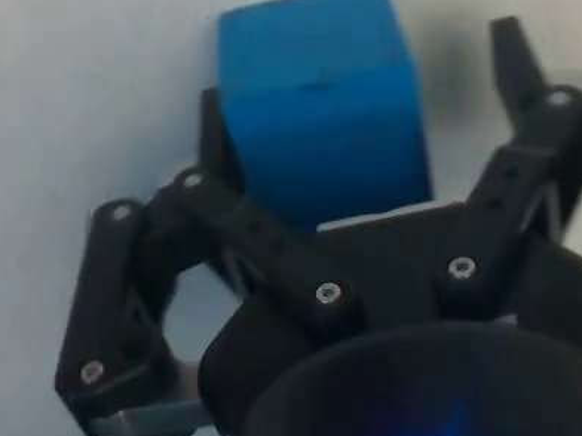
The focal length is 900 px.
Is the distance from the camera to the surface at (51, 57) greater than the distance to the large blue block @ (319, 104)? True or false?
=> True
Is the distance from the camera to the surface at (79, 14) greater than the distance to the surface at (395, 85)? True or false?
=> True
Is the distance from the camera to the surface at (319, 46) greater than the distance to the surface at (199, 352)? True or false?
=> False
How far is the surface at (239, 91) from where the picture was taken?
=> ~212 mm
